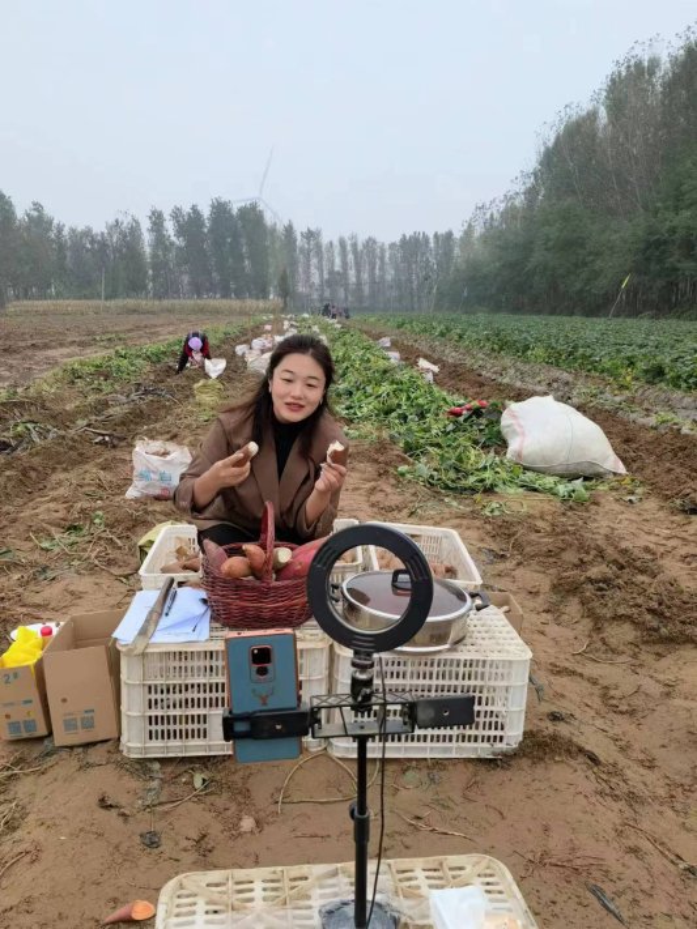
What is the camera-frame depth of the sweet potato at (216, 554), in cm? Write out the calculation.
Edge pixels: (213, 542), (214, 572)
Real span across the view: about 12.3 cm
Span in pixels = sqrt((214 - 213)^2 + (572 - 542)^2) = 30 px
Focal length: about 630 px
Distance from the camera = focal length * real span / span in pixels = 630 * 12.3 / 30 = 258.3 cm
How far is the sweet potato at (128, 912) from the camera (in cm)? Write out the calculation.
Edge pixels: (103, 920), (155, 915)
Real span across the view: about 15.0 cm
Span in pixels = sqrt((155 - 103)^2 + (920 - 915)^2) = 52 px
Distance from the camera = focal length * real span / span in pixels = 630 * 15.0 / 52 = 181.7 cm
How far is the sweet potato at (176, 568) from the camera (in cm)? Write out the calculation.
Edge pixels: (162, 573), (189, 570)
Real span across the view: about 13.7 cm
Span in pixels = sqrt((189 - 162)^2 + (573 - 570)^2) = 27 px
Distance from the camera = focal length * real span / span in pixels = 630 * 13.7 / 27 = 319.7 cm
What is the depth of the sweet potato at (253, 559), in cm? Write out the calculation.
Edge pixels: (246, 544), (260, 578)
Real span across the view: about 14.0 cm
Span in pixels = sqrt((260 - 246)^2 + (578 - 544)^2) = 37 px
Distance from the camera = focal length * real span / span in pixels = 630 * 14.0 / 37 = 238.4 cm
